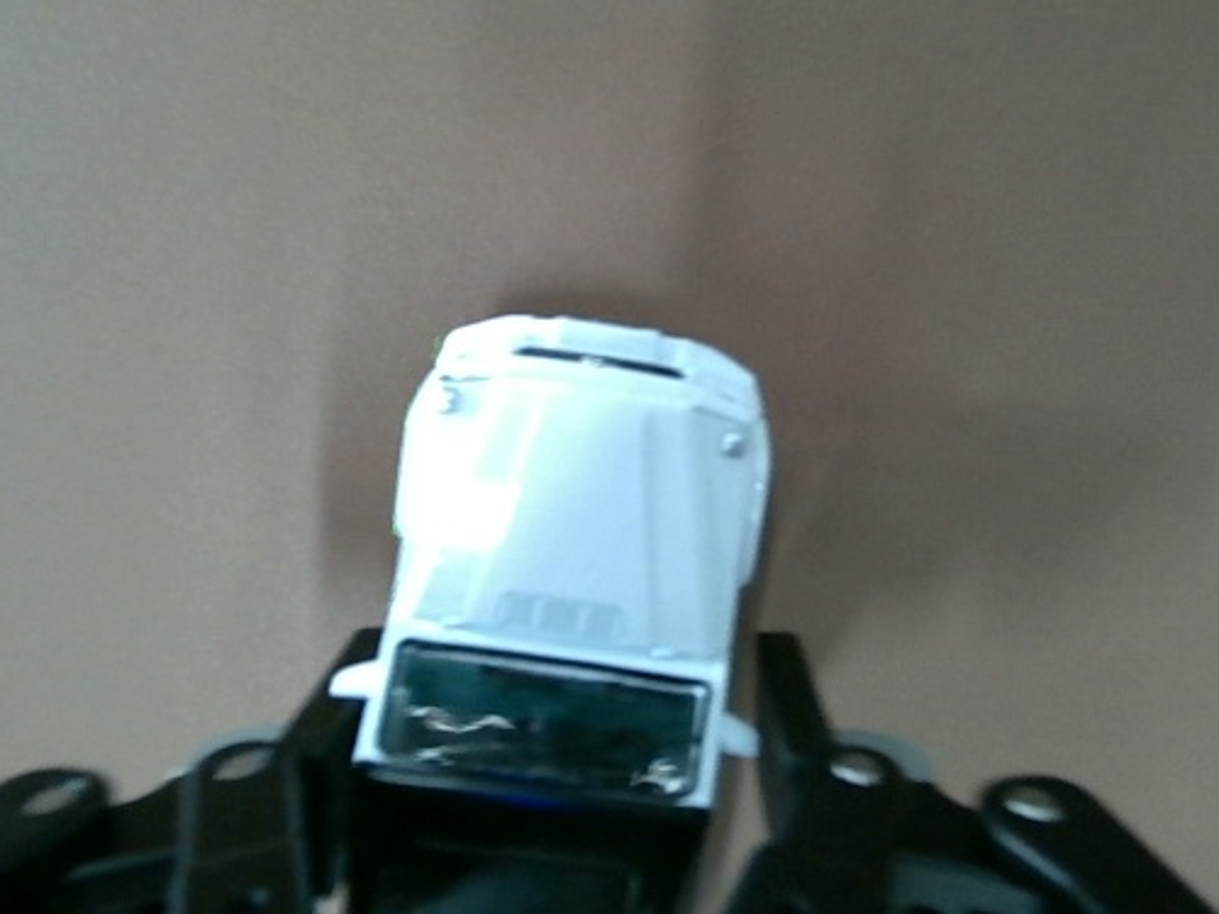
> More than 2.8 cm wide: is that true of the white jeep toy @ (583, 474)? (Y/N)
Y
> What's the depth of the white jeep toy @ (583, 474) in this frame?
It's about 12.3 cm away.
